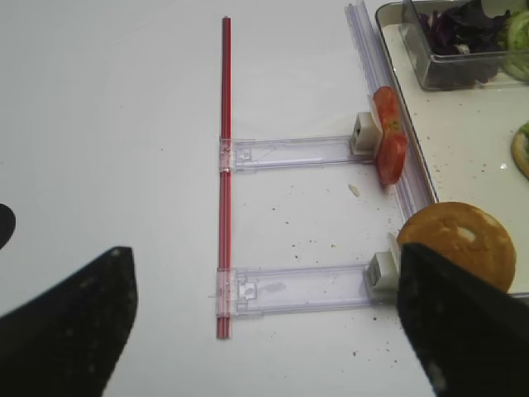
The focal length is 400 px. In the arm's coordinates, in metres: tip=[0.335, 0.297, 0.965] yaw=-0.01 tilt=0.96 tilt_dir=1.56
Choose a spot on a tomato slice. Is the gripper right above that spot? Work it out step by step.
Tomato slice: at (392, 152)
Where the gripper would land: (265, 377)
Offset right in the picture ≈ 0.111 m
Offset up in the picture ≈ 0.168 m
Picture right, in the arm's axes = (cos(yaw), sin(yaw)) = (cos(-0.01), sin(-0.01)) = (1.000, -0.010)
Picture up, in the arm's axes = (-sin(yaw), cos(yaw)) = (0.010, 1.000)
Move = offset right × picture right + offset up × picture up = 0.111 × (1.000, -0.010) + 0.168 × (0.010, 1.000) = (0.113, 0.167) m
Target = tip + move = (0.335, 0.297) + (0.113, 0.167) = (0.448, 0.464) m
Distance to move = √(0.113² + 0.167²) = 0.202 m
Lined up (within 0.02 m)? 0.202 ≥ 0.02, so no
